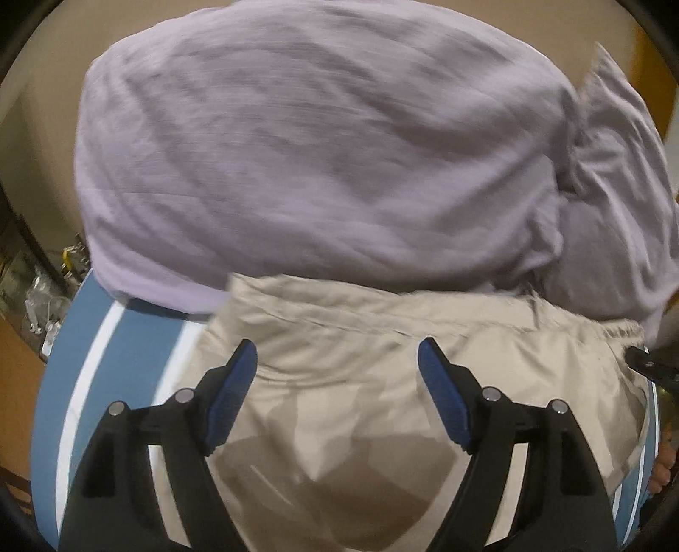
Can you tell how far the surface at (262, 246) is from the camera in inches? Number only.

7.8

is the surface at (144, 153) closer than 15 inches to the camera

Yes.

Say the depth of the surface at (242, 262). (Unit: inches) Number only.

8.4

